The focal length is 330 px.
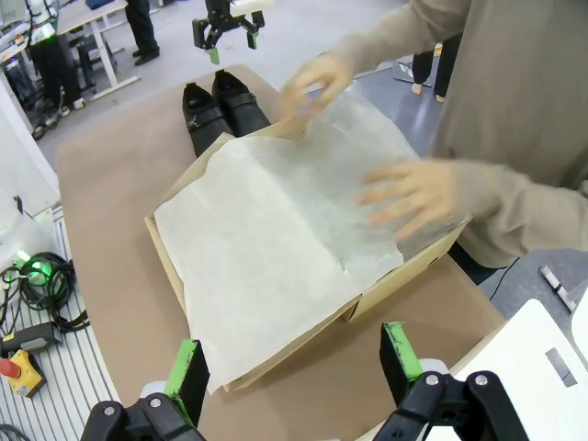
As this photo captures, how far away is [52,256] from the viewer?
745mm

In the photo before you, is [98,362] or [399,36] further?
[98,362]

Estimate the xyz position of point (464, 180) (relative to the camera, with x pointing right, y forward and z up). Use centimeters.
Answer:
(19.9, 34.3, 5.7)

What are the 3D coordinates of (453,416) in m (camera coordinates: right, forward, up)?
(0.051, 0.085, -0.058)

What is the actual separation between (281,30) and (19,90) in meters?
2.510

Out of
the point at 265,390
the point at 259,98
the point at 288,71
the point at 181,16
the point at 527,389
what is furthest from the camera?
the point at 181,16

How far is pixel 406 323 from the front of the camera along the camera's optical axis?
1.523 feet

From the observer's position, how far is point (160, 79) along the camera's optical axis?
2.247m

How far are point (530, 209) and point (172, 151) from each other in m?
0.711

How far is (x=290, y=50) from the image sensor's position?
229.5 cm

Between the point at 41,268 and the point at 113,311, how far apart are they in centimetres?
38.2

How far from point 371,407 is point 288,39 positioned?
8.806ft

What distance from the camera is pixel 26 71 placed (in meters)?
2.155

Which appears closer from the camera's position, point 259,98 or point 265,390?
point 265,390

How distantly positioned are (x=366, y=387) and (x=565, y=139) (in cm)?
42.7

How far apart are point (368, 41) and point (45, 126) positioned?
8.882ft

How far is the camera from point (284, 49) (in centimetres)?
232.4

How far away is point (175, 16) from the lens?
10.047 feet

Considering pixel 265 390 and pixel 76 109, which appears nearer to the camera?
pixel 265 390

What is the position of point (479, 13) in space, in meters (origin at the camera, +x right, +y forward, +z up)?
(0.268, 0.347, 0.307)

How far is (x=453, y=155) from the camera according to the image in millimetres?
518

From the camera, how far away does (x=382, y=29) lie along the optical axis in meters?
0.447

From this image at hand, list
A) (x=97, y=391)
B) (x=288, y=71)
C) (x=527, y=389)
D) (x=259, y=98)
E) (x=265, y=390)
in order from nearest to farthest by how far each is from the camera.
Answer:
(x=527, y=389), (x=265, y=390), (x=97, y=391), (x=259, y=98), (x=288, y=71)
